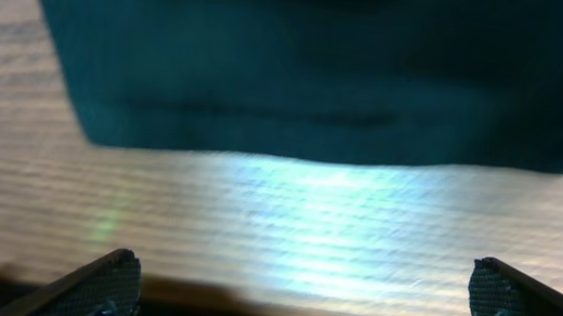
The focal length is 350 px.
Please tell me the depth of the spot at (492, 295) as seen from the camera.
Answer: The spot at (492, 295) sits about 82 mm away.
Checking: how far is the spot at (546, 289) from the spot at (469, 149)?
Answer: Close to 49 mm.
Which is farther out, the spot at (128, 160) or the spot at (469, 149)?
Answer: The spot at (128, 160) is more distant.
What depth would a depth sensor at the camera report for the spot at (198, 299)?
Answer: Looks like 182 mm.
Between the spot at (546, 289) and the spot at (342, 189), how much farther out is the latter?
Answer: About 57 mm.
Distance from camera to the spot at (52, 135): does it exceed 300 mm?
Answer: No
